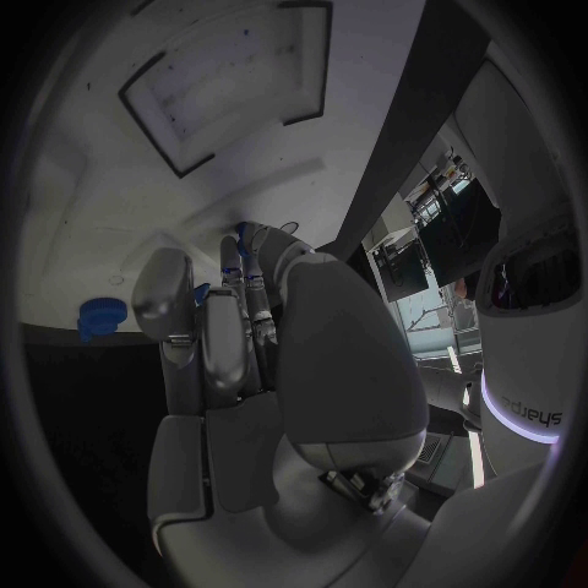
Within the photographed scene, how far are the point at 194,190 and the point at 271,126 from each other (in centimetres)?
5.7

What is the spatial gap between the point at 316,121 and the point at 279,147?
2.5 centimetres

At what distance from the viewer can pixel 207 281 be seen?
0.591ft

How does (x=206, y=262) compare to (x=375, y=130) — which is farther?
(x=206, y=262)

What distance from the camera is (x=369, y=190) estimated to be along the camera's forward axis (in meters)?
0.168

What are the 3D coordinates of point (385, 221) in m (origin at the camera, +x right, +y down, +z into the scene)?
(0.847, -0.514, 1.270)

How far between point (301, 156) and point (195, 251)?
105mm

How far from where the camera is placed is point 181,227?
3.91 inches

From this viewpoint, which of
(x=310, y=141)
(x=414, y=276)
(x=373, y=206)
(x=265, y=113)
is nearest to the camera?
(x=265, y=113)

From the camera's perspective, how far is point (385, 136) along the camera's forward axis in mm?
98

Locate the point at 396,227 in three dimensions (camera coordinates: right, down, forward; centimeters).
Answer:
(98.7, -49.2, 129.9)

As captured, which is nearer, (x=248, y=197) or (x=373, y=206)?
(x=248, y=197)

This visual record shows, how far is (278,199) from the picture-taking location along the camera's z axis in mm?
116

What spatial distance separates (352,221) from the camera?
22.8 cm

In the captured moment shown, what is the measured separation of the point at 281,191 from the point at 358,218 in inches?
6.54

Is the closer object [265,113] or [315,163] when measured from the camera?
[265,113]

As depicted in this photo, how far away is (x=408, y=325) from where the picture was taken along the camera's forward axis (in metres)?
3.339

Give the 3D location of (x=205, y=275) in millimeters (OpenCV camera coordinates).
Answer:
(-93, -16, 168)

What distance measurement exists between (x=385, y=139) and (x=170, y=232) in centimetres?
17.7

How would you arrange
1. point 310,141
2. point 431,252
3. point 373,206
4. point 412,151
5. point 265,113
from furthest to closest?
point 431,252, point 373,206, point 412,151, point 310,141, point 265,113

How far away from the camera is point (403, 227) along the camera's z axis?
1.326 metres

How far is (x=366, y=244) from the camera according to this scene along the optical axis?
1.552m

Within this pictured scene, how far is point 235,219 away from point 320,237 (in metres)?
0.138
